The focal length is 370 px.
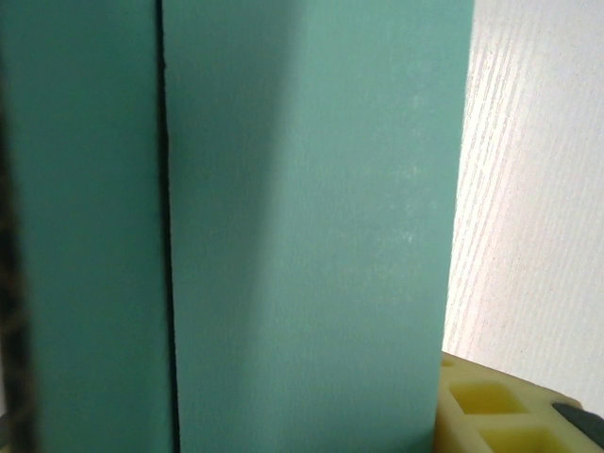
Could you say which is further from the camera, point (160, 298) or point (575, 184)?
point (575, 184)

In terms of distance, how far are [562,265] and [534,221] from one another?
0.084 feet

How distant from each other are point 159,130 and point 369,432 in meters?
0.057

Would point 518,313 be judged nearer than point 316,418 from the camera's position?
No

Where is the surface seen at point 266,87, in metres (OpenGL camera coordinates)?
(-0.004, 0.019, -0.051)

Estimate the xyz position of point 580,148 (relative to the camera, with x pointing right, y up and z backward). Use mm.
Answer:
(124, 34, -161)

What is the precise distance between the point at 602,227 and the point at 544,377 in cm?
7.6

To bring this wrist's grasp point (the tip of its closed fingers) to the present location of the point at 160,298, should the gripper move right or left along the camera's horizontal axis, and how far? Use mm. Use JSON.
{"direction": "left", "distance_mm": 23}

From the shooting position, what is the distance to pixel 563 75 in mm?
155

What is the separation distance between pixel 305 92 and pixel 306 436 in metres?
0.054

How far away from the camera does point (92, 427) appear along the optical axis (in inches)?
1.97

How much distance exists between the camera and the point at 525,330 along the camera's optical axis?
173 millimetres

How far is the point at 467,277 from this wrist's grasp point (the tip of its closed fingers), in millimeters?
106

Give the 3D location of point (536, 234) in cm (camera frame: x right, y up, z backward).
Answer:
(10.8, -0.4, -16.6)

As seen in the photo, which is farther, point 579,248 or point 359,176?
point 579,248

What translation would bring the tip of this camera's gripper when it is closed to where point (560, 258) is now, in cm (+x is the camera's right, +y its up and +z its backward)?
(11.8, 2.0, -7.5)

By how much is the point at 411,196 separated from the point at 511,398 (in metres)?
0.042

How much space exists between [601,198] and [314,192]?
6.86 inches

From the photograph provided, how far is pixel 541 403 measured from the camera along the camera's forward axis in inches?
2.46

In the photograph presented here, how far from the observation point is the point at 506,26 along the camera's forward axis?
0.495ft

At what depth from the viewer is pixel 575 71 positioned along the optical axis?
15.5 centimetres

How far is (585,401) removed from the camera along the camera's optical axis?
180mm

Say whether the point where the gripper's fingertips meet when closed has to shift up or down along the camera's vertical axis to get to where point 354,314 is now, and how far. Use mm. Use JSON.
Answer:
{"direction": "up", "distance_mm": 21}

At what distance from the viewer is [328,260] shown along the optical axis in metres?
0.056

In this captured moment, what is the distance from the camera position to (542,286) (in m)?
0.170
